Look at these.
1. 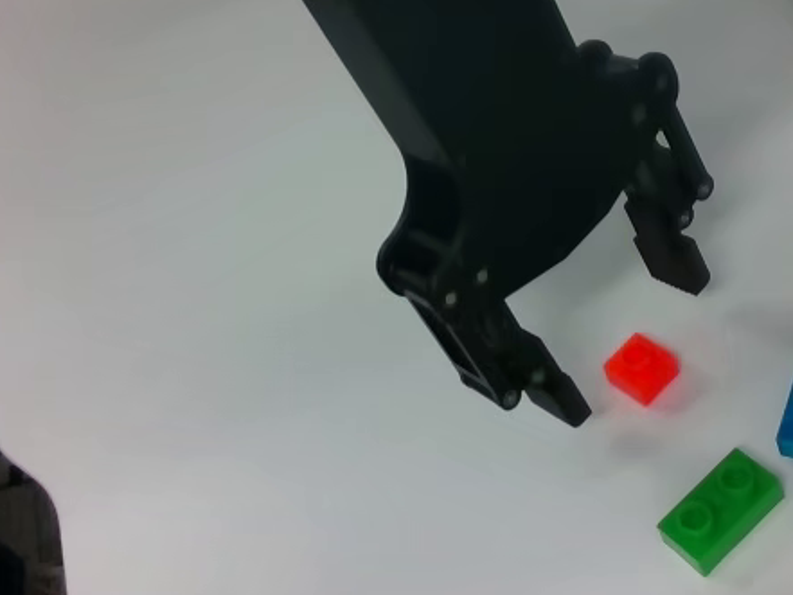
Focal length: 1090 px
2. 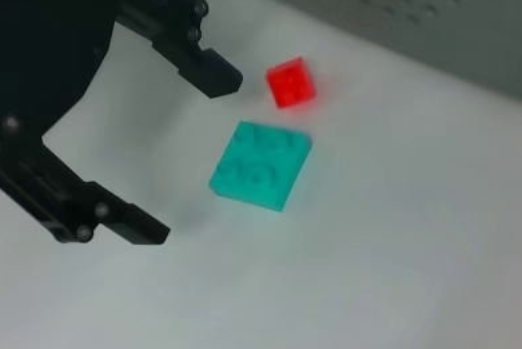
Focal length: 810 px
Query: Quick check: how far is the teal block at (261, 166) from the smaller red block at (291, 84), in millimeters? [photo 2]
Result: It comes to 38 mm.
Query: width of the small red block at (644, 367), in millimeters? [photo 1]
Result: Just about 19 mm.
